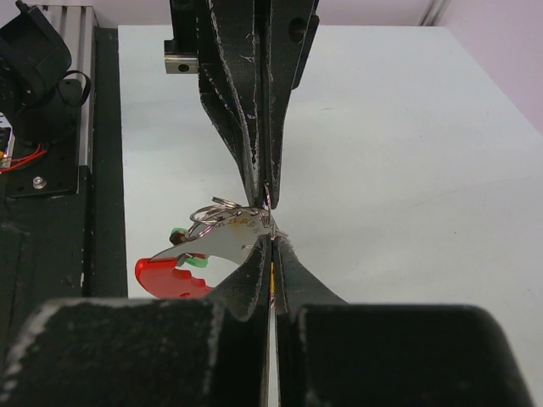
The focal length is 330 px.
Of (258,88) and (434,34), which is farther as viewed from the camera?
(434,34)

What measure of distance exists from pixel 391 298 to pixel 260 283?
329mm

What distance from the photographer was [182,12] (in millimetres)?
167

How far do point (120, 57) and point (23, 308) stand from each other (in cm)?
40.6

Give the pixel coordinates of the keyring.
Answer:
(225, 243)

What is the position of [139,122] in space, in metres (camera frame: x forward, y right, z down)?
(0.465, -0.191, -0.117)

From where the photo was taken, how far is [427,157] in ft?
1.670

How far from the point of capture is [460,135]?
549 mm

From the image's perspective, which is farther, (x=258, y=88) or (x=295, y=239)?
(x=295, y=239)

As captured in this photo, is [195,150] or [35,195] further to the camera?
[195,150]

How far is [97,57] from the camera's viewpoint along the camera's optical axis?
534 mm

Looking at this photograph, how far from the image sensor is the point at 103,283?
1.121 ft

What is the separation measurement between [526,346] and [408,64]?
51.2cm

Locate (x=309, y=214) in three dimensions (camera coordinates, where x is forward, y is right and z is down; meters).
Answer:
(0.423, 0.043, 0.011)

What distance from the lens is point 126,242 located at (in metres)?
0.367

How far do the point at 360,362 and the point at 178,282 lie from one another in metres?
0.186

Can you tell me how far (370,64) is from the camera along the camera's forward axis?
2.035ft

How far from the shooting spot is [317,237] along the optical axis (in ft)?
1.334
